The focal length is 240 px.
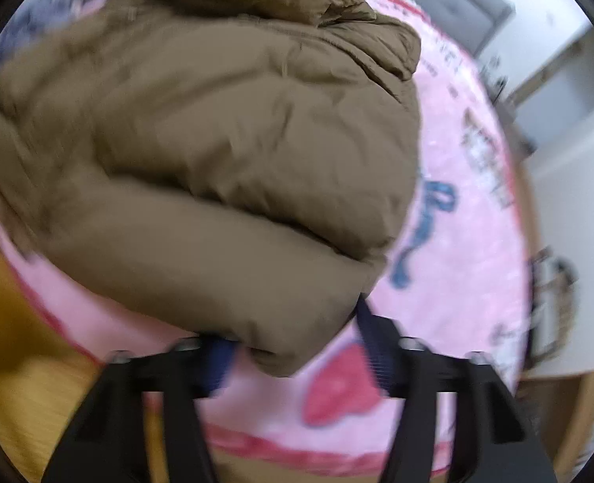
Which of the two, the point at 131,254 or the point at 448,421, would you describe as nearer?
the point at 131,254

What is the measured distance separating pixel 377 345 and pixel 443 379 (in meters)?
0.03

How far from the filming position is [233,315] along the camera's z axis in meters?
0.09

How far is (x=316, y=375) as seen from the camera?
17.8cm

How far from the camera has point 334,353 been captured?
187mm

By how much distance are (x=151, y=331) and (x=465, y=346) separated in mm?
336

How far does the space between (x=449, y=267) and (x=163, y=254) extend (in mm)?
287

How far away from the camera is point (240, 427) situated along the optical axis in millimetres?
147

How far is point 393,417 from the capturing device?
183mm

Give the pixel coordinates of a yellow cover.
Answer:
(21,345)

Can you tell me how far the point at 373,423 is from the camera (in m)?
0.18

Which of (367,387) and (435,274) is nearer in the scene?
(367,387)

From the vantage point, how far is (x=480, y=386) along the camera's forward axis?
4.9cm

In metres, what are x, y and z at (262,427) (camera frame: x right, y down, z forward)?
(-0.028, 0.149, 0.152)

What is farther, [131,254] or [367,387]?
[367,387]

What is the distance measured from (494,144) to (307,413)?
684 mm

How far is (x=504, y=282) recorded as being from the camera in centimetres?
29.1

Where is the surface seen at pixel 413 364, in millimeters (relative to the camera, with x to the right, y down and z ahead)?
(39, 41, 68)
